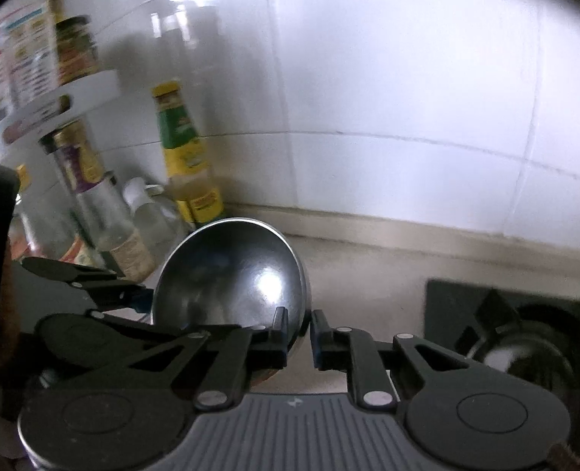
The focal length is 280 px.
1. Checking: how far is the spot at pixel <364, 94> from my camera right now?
29.5 cm
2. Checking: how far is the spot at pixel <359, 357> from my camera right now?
7.4 cm
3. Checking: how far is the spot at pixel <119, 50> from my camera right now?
33.4 cm
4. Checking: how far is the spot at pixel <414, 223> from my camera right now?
37.7 cm
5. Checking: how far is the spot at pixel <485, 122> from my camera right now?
25.7 cm
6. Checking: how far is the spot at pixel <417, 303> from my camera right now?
32.1 cm
